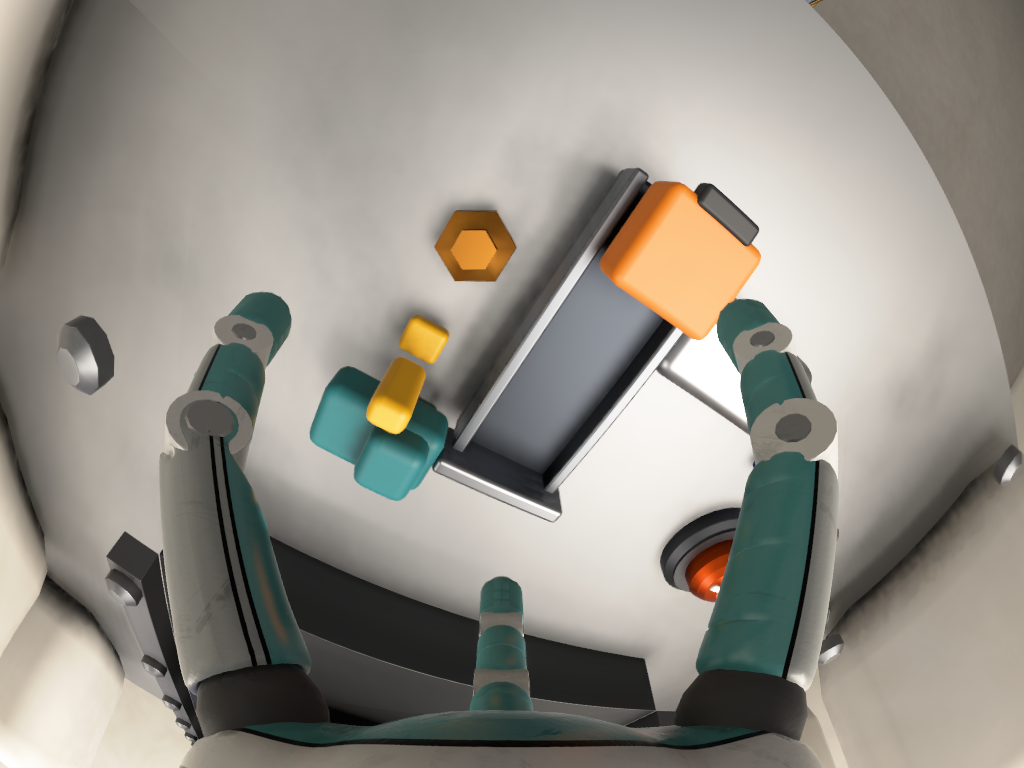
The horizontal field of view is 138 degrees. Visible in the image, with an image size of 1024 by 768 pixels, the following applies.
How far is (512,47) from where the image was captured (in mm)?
271

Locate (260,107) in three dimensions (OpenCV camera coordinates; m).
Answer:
(-0.226, -0.249, 0.280)

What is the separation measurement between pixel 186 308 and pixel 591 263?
419mm

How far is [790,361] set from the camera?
0.270 ft

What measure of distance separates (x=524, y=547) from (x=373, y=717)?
0.501 meters

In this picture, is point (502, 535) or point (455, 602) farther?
point (455, 602)

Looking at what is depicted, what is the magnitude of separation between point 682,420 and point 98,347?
528 millimetres

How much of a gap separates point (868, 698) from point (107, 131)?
4.754 feet

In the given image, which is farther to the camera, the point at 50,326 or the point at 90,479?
the point at 90,479

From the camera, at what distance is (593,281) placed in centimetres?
32.9

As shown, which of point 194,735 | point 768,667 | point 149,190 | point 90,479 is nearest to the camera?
point 768,667

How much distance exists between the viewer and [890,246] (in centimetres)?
33.6

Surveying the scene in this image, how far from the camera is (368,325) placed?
15.02 inches

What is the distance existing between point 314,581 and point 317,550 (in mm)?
46

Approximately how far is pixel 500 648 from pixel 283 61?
0.446 metres

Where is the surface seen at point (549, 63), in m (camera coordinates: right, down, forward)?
(0.030, -0.260, 0.277)

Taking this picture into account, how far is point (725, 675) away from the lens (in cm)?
4.1

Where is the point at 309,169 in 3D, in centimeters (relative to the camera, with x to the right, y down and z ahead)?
(-17.8, -18.8, 31.2)

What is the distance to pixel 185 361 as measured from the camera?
0.393 metres

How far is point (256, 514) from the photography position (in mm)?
58

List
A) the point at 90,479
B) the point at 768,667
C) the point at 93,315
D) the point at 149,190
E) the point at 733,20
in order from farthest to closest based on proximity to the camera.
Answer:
the point at 90,479, the point at 93,315, the point at 149,190, the point at 733,20, the point at 768,667

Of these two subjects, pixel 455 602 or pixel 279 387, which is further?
pixel 455 602

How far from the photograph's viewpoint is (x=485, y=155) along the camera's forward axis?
31.5cm
